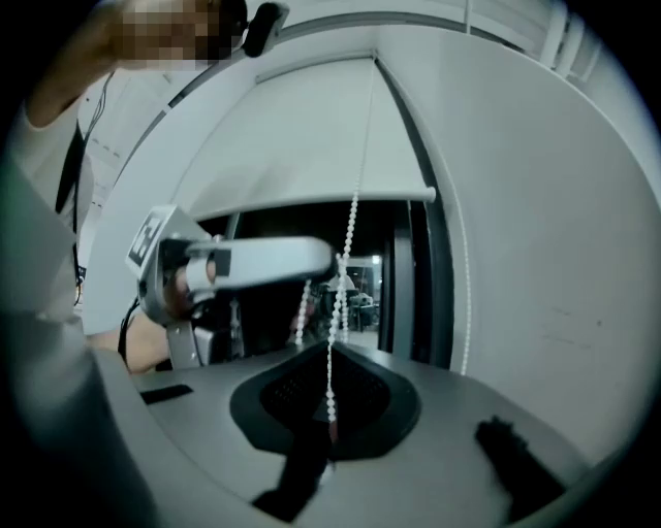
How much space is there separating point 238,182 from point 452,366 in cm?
52.3

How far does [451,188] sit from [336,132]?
25.2 centimetres

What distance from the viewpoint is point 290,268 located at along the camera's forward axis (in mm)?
94

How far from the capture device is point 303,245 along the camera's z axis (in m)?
0.098

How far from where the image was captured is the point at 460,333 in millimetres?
162

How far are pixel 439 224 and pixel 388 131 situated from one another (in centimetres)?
22.1

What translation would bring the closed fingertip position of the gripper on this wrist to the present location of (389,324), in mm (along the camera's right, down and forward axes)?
(113, 55, 157)

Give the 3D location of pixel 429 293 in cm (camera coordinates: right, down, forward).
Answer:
(14.5, 4.3, 20.7)

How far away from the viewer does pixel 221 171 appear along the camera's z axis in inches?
13.12

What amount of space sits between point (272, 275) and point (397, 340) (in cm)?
23.2

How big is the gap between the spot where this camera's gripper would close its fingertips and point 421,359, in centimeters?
19.6

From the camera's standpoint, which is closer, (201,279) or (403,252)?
(201,279)

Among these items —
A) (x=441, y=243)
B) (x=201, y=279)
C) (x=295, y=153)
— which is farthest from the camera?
(x=295, y=153)

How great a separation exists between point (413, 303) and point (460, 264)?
9.5 centimetres

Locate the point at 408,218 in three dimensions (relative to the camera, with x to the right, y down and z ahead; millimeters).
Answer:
(144, -87, 268)

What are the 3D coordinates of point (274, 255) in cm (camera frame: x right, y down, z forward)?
(-3.5, -0.6, 9.3)

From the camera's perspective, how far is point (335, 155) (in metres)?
0.252

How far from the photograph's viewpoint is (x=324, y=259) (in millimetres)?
101

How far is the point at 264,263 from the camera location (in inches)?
3.60

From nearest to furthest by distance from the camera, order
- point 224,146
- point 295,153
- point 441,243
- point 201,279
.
point 201,279 < point 441,243 < point 295,153 < point 224,146

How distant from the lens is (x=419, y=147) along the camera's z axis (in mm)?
252

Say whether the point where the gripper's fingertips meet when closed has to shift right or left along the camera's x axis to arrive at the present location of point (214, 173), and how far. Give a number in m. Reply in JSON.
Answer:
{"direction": "left", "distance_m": 0.321}

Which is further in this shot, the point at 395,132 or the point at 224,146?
the point at 224,146

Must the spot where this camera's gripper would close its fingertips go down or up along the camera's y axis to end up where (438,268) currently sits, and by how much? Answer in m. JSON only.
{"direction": "up", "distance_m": 0.047}

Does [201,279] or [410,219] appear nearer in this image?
[201,279]

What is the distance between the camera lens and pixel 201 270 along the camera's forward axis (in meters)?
0.090

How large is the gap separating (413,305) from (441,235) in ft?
0.396
